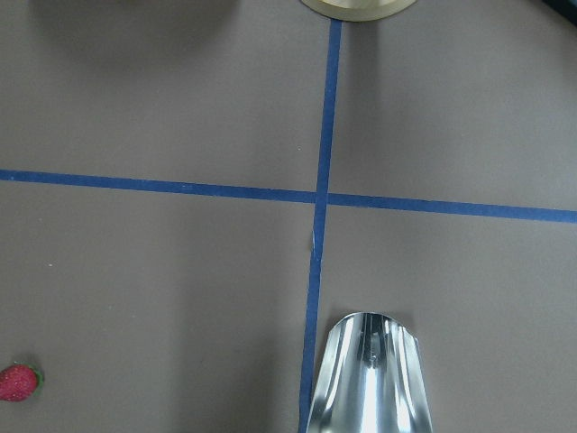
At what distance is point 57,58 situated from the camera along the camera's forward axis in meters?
0.392

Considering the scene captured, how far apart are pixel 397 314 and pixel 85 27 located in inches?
15.35

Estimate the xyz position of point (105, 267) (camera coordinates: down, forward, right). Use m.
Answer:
(0.048, 0.381, -0.168)

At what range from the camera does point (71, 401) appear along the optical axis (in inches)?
14.88

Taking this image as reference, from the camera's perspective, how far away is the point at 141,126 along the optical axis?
383 millimetres

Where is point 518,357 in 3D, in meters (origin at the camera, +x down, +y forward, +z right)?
(0.121, 0.351, 0.195)

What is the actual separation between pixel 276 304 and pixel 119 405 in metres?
0.170

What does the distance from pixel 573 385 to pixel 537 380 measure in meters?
0.030

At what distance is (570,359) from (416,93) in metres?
0.261

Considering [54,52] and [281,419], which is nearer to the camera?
[281,419]

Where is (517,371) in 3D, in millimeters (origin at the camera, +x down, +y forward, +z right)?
(132, 350, 194)

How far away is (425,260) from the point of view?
1.180 feet

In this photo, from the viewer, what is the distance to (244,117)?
37.7 cm

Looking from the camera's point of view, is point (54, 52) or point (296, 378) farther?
point (54, 52)

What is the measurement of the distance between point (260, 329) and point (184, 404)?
9.6 cm

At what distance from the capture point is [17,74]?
395mm

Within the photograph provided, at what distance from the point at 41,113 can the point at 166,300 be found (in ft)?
0.700

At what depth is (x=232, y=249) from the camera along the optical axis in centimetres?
37.3

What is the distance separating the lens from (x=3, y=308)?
38.6 centimetres

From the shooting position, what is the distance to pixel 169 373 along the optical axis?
1.222 feet
